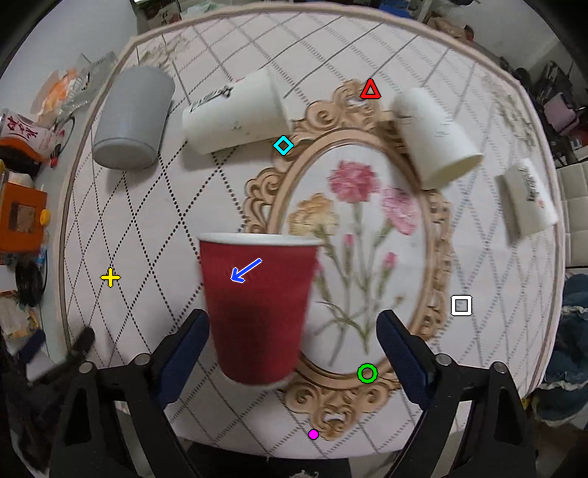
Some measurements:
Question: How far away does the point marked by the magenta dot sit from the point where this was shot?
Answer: Roughly 19.2 cm.

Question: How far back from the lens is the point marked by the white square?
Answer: About 19.3 cm from the camera.

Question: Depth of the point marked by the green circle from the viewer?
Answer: Its depth is about 19.4 cm.

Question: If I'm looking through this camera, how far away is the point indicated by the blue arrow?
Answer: 12.2 cm, roughly.

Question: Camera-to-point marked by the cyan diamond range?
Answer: Somewhere near 20.6 cm.

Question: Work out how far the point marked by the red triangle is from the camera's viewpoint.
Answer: The camera is 20.5 cm from the point marked by the red triangle.

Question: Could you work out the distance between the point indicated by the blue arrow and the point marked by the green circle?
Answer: Around 16.8 cm.

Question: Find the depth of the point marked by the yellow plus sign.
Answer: 20.8 cm, roughly.

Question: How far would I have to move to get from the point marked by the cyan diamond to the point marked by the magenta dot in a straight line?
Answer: Best guess: 31.1 cm.

